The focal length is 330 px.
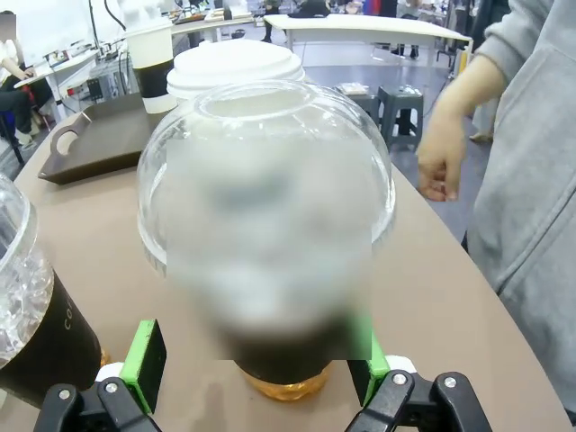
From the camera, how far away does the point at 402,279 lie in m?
0.263

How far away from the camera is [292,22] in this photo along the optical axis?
1.555m

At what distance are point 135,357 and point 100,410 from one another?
0.081 ft

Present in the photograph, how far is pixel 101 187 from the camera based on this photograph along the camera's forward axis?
385mm

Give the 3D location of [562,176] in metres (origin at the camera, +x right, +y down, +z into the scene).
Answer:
(0.226, -0.040, 0.198)

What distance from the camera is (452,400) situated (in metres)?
0.072

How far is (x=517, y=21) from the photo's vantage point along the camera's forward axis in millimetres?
280

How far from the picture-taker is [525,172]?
0.797 ft

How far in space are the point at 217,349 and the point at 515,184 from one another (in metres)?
0.301

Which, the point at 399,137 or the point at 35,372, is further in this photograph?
the point at 399,137

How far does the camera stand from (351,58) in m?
4.186

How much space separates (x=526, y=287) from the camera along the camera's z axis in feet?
0.803

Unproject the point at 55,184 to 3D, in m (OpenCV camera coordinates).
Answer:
(-0.353, -0.061, 0.401)

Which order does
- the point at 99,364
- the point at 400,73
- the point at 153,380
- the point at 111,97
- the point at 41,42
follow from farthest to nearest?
the point at 400,73
the point at 111,97
the point at 41,42
the point at 99,364
the point at 153,380

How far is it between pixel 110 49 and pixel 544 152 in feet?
8.886

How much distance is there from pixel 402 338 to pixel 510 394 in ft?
0.323

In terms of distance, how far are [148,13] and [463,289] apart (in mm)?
2504

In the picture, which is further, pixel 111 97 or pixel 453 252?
pixel 111 97

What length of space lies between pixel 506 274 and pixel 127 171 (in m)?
0.477

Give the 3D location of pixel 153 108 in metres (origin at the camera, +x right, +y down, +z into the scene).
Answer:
(-0.247, -0.213, 0.533)

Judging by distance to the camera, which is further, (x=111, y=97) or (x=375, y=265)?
(x=111, y=97)

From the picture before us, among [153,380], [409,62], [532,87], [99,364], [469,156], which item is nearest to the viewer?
[153,380]

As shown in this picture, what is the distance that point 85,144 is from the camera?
0.482 m
